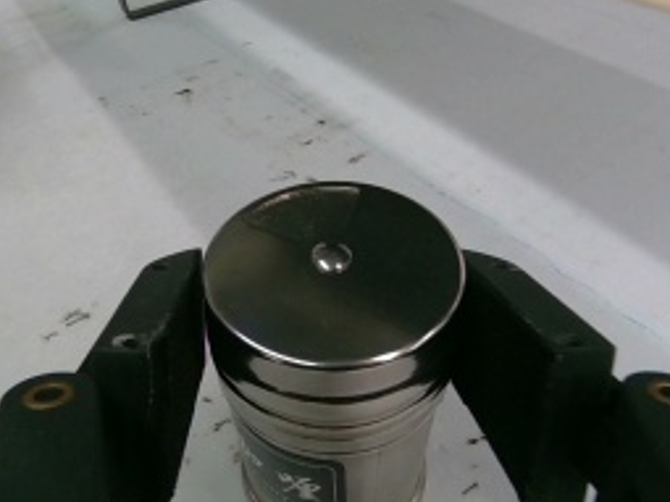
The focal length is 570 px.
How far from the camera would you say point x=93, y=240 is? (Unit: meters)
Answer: Estimated at 0.207 m.
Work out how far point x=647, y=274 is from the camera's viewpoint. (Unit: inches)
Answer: Looks like 7.6 in.
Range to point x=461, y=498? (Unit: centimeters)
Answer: The depth is 14.1 cm.
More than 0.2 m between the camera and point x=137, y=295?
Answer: No.
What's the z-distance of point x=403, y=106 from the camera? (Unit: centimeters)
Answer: It's 27.1 cm away.
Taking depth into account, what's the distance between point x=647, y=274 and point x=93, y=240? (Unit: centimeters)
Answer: Roughly 19.1 cm in a straight line.
